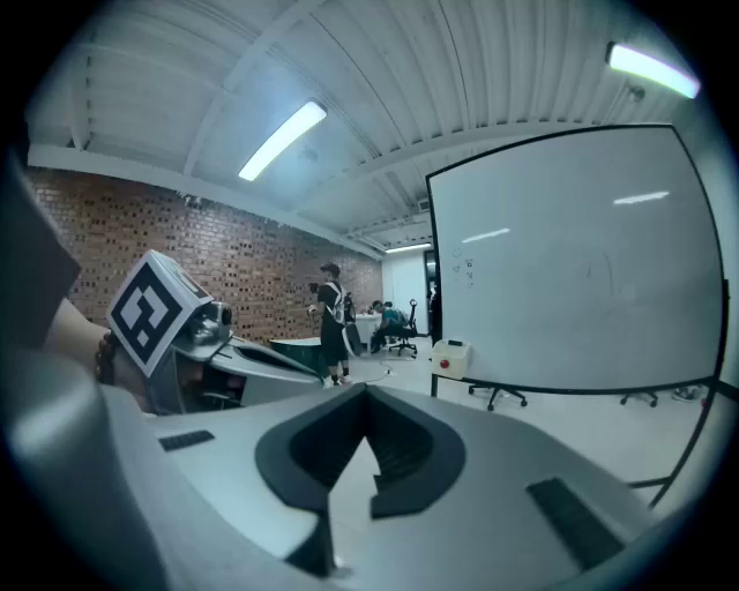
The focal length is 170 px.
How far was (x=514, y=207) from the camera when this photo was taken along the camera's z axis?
1.522 feet

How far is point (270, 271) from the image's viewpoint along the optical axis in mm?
2429

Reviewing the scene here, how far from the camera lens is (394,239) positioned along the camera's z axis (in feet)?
14.517

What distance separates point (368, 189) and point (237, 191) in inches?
78.73

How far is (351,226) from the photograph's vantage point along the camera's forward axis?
3702mm

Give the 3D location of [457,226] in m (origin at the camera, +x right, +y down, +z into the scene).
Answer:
(0.353, -0.264, 0.618)

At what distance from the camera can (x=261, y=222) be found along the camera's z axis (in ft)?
7.533

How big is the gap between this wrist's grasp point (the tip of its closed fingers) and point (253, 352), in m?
0.134

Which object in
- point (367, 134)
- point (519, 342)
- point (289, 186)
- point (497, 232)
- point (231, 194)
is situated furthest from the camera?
point (289, 186)

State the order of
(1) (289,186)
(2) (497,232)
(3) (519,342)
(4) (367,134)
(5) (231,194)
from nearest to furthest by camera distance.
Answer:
(3) (519,342)
(2) (497,232)
(4) (367,134)
(5) (231,194)
(1) (289,186)

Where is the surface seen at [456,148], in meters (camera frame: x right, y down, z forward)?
(0.996, -1.641, 1.496)

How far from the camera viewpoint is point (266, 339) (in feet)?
7.469

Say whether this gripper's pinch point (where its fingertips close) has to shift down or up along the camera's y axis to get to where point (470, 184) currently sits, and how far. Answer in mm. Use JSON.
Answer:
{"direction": "up", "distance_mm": 491}

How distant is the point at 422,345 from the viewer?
161.10 inches

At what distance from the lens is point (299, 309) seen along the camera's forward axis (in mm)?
2865

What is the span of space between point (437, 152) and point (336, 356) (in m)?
2.752

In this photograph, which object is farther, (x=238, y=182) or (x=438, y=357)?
(x=238, y=182)

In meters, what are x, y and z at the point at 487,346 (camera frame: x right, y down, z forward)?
(0.427, 0.190, 0.536)

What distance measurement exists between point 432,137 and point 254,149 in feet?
6.892

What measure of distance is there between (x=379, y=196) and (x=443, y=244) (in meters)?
2.588

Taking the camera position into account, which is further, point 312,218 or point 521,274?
point 312,218

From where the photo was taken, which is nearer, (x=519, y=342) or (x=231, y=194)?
(x=519, y=342)

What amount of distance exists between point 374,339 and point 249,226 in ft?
10.645

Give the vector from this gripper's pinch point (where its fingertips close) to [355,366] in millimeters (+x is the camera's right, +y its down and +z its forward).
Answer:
(-230, 1248, 2853)

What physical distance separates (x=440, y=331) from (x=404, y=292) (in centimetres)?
396.3

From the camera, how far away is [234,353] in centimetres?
13.8

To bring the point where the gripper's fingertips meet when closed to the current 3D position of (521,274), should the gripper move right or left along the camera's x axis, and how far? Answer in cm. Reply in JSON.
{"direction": "right", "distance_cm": 51.1}
